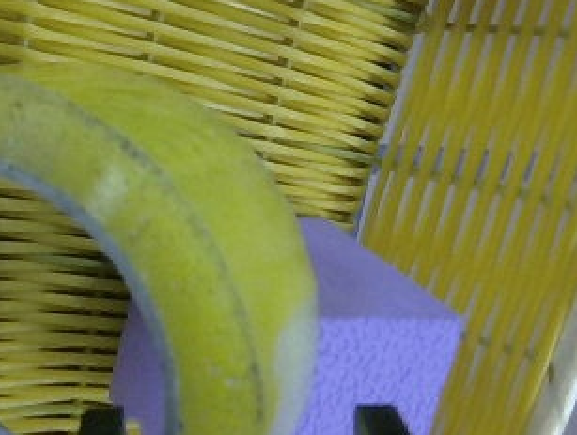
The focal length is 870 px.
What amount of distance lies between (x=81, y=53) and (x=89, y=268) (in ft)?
0.190

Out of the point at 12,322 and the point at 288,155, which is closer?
the point at 12,322

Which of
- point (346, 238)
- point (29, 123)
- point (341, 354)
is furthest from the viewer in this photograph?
point (346, 238)

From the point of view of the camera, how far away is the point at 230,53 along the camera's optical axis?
22.7 centimetres

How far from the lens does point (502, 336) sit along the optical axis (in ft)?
0.789

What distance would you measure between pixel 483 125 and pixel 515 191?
0.020 meters

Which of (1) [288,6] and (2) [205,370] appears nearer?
(2) [205,370]

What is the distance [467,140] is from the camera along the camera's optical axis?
0.245 metres

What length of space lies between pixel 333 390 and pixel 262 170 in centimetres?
6.1

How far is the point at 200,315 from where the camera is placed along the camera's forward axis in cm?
13.8

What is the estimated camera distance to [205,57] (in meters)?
0.224

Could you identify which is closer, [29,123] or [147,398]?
[29,123]

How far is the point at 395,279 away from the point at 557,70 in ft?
0.220

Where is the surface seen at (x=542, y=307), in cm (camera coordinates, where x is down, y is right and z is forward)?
(2.2, 6.4, 23.4)

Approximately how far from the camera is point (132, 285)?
0.139 m

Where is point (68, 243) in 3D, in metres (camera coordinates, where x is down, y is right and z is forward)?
(0.007, -0.057, 0.223)

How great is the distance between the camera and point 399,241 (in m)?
0.259

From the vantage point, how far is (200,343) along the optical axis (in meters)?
0.139

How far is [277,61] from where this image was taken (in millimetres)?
236

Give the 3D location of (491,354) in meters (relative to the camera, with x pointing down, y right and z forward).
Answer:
(0.036, 0.053, 0.243)

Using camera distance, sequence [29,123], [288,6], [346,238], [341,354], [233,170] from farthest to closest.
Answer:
[346,238]
[288,6]
[341,354]
[233,170]
[29,123]

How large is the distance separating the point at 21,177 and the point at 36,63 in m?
0.074
